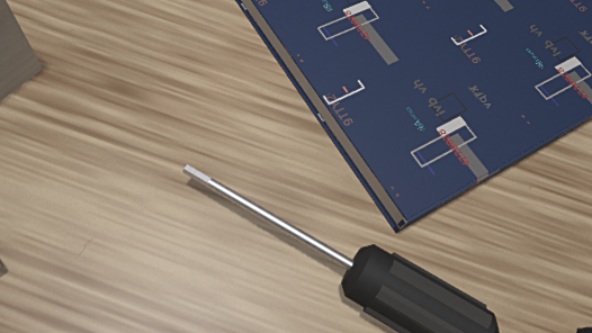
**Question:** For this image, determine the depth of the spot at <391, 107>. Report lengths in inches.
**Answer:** ~7.3 inches

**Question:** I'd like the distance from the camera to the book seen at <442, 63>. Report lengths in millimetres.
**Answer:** ~199 millimetres

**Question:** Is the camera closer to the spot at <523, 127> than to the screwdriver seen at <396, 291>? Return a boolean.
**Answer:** False

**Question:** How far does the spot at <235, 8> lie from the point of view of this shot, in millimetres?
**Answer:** ~214 millimetres

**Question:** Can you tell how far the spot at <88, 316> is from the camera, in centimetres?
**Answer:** ~15.3 centimetres

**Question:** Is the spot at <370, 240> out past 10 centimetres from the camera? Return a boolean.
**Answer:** True

